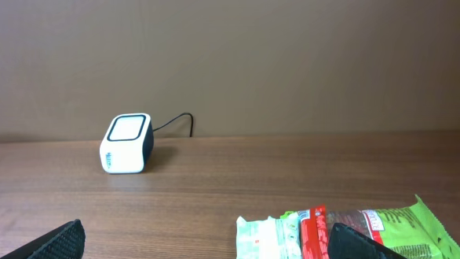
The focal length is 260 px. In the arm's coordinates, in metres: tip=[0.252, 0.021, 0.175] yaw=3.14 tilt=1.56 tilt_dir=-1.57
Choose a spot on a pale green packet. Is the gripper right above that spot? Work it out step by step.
Pale green packet: pixel (407, 228)
Going straight down, the gripper lands: below the image
Error right in the image ≈ 0.203 m
Error up in the image ≈ 0.136 m
Image right, in the arm's axes = (cos(yaw), sin(yaw)) = (cos(3.14), sin(3.14)) = (-1.000, 0.002)
Image up, in the arm's axes = (-sin(yaw), cos(yaw)) = (-0.002, -1.000)
Move = error right * image right + error up * image up = 0.203 * (-1.000, 0.002) + 0.136 * (-0.002, -1.000) = (-0.203, -0.136) m
Target = tip + move = (0.252, 0.021) + (-0.203, -0.136) = (0.049, -0.115) m
Distance to move = sqrt((-0.203)^2 + (-0.136)^2) = 0.244 m
Lined up (within 0.02 m)? 0.244 >= 0.02, so no
